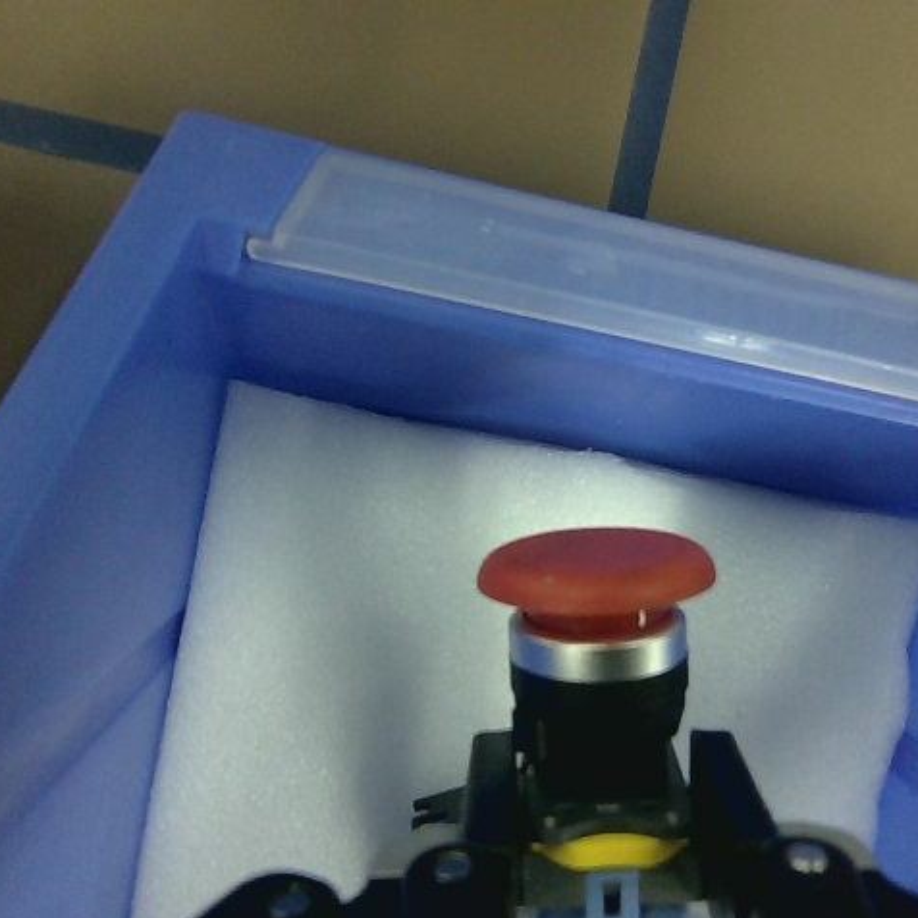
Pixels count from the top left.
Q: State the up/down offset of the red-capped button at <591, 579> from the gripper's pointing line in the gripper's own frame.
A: 43 mm up
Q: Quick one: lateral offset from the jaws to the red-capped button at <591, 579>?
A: 3 mm left
